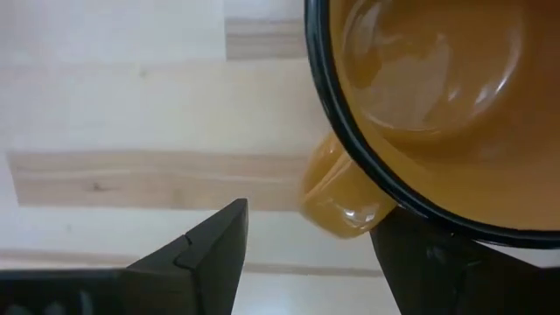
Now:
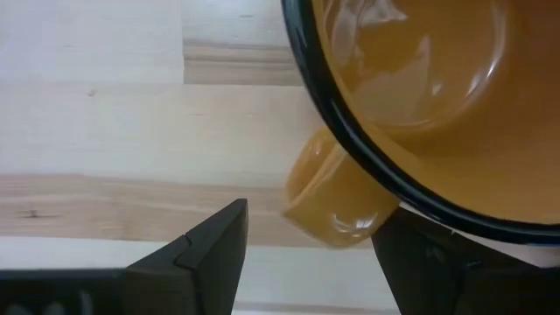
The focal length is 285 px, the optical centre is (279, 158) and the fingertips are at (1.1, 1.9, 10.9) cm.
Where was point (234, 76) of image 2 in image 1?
[273, 50]
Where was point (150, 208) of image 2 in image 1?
[198, 179]
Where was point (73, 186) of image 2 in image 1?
[129, 160]
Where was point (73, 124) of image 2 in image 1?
[128, 103]
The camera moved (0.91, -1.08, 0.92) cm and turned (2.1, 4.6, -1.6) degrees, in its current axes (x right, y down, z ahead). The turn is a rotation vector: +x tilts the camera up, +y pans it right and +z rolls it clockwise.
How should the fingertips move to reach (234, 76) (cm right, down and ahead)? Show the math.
In image 1: (273, 50)
Lens distortion: small
Without the rotation = (273, 50) rotated by (-2.1, -4.6, 1.6) degrees = (253, 61)
Disparity in x = 253 - 234 = 19 px
Pixels from centre = 253 - 279 = -26 px
Depth = (focal length × move right - pixels from centre × move ahead) / disparity = (285 × 0.91 - (-26) × 0.92) / 19 = (259.35 - (-23.92)) / 19 = 283.27 / 19 = 14.9 cm
Right of the camera = (x - centre x) × depth / focal length = (234 - 279) × 14.9 / 285 = -2.4 cm
Down from the camera = (y - centre y) × depth / focal length = (76 - 158) × 14.9 / 285 = -4.3 cm
From the fingertips = (right, down, depth) - fingertips = (-2.4, -4.3, 14.9) - (1.1, 1.9, 10.9) = (-3.5, -6.2, 4.0) cm
If I closed now, would that point be between the fingertips? no
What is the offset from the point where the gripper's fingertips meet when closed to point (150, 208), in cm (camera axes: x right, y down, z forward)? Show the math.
In image 1: (198, 179)
Lens distortion: small
Without the rotation = (198, 179) rotated by (-2.1, -4.6, 1.6) degrees = (172, 188)
Disparity in x = 172 - 150 = 22 px
Pixels from centre = 172 - 279 = -107 px
Depth = (focal length × move right - pixels from centre × move ahead) / disparity = (285 × 0.91 - (-107) × 0.92) / 22 = (259.35 - (-98.44)) / 22 = 357.79 / 22 = 16.3 cm
Right of the camera = (x - centre x) × depth / focal length = (150 - 279) × 16.3 / 285 = -7.4 cm
Down from the camera = (y - centre y) × depth / focal length = (208 - 158) × 16.3 / 285 = 2.9 cm
From the fingertips = (right, down, depth) - fingertips = (-7.4, 2.9, 16.3) - (1.1, 1.9, 10.9) = (-8.5, 1.0, 5.4) cm
If I closed now, would that point be between the fingertips? no
